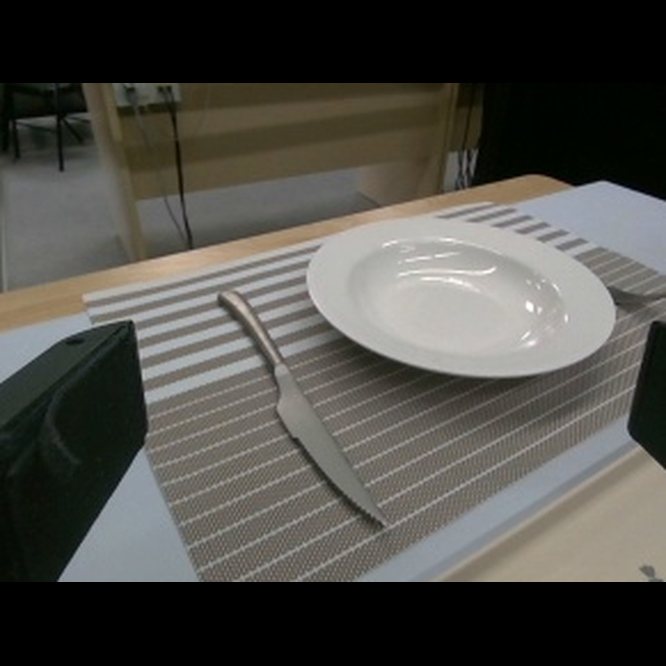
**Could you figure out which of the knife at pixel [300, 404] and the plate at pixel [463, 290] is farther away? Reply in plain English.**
The plate is further.

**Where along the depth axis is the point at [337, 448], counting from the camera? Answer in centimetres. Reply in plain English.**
Looks like 26.9 centimetres.

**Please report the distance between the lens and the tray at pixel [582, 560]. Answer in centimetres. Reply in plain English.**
22.0 centimetres from the camera.

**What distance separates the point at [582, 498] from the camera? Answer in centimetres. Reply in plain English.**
The point at [582, 498] sits about 24.0 centimetres away.

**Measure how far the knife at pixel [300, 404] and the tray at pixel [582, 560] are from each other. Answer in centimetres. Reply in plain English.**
About 16.1 centimetres, straight-line.

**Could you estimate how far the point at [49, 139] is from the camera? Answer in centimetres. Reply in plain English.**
It's roughly 319.4 centimetres from the lens.

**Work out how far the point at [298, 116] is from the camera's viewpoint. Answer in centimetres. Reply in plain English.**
Close to 159.8 centimetres.

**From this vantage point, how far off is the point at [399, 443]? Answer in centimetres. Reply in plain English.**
The camera is 27.7 centimetres from the point at [399, 443].

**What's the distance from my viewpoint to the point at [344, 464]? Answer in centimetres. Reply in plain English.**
Close to 26.0 centimetres.

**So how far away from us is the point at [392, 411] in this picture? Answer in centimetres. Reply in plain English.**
Somewhere near 29.7 centimetres.

